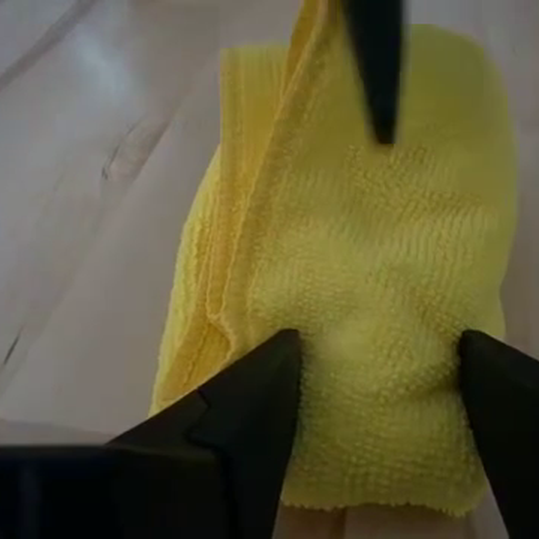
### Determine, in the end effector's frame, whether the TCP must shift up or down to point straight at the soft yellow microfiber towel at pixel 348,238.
Go up.

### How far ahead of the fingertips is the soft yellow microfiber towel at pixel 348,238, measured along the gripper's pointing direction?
1.0 centimeters in the pointing direction.

